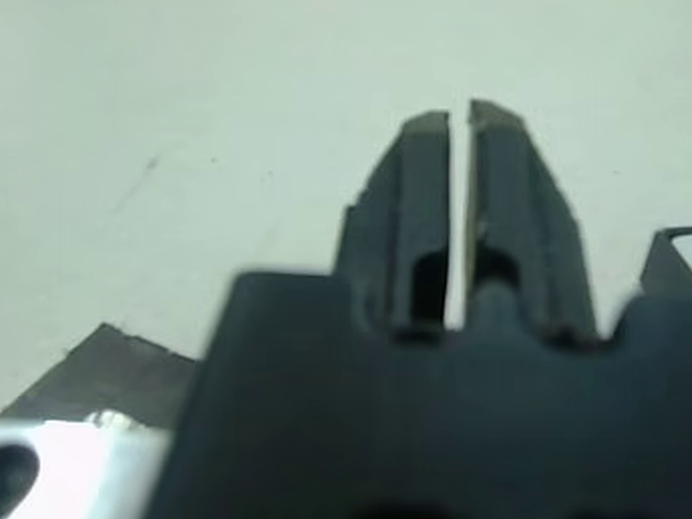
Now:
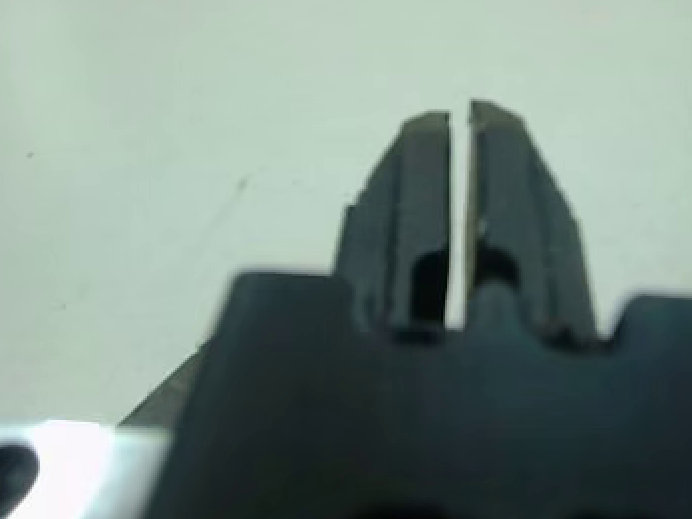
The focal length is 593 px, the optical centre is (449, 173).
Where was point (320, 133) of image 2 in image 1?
[247, 108]
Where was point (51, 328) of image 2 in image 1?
out of view
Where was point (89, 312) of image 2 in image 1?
out of view
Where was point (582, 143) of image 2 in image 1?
[528, 116]
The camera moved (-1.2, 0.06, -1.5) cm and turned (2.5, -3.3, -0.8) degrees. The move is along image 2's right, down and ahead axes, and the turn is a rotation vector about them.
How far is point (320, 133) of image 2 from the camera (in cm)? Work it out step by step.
In image 1: (247, 108)
Lens distortion: small
Without the rotation = (247, 108) rotated by (-2.5, 3.3, 0.8) degrees = (286, 132)
Shift in x = 286 - 320 = -34 px
Pixels from centre = 286 - 449 = -163 px
Depth = (focal length * move right - pixels from centre * move ahead) / shift = (593 * (-1.2) - (-163) * (-1.5)) / (-34) = (-711.6 - 244.5) / (-34) = -956.1 / (-34) = 28.1 cm
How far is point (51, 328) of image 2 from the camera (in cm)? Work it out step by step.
In image 1: out of view, so can't triangulate
Estimated depth ≈ 17.3 cm
